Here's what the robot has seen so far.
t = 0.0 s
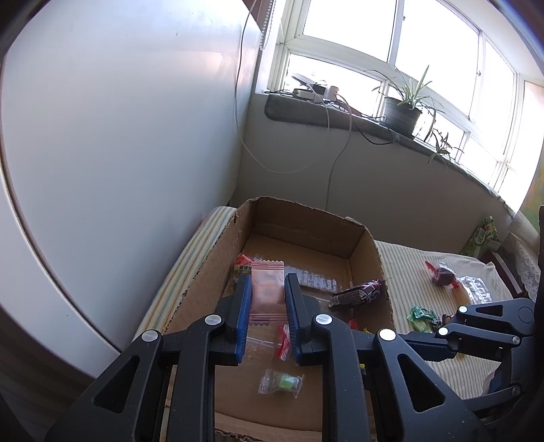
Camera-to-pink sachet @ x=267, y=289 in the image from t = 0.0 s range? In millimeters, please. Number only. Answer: 114
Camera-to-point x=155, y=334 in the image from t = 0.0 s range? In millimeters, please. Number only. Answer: 63
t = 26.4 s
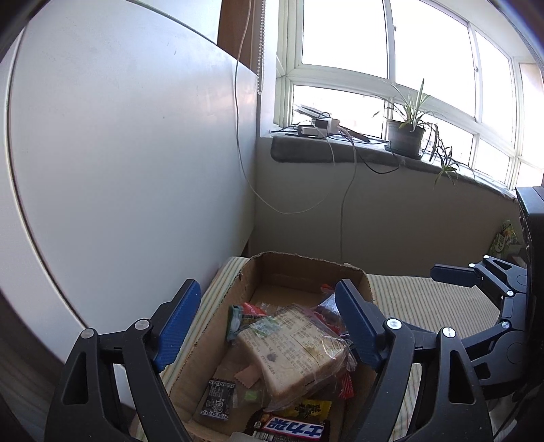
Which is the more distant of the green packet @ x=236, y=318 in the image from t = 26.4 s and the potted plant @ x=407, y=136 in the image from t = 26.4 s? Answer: potted plant
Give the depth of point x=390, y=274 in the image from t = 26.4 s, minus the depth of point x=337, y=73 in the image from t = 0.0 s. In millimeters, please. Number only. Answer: -319
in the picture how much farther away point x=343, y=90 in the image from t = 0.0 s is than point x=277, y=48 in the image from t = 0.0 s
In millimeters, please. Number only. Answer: 160
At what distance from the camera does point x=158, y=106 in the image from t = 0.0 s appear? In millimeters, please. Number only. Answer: 153
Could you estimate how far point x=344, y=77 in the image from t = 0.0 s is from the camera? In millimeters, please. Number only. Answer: 1047
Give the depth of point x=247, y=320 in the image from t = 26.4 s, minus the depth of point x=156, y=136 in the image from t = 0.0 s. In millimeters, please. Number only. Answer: 71
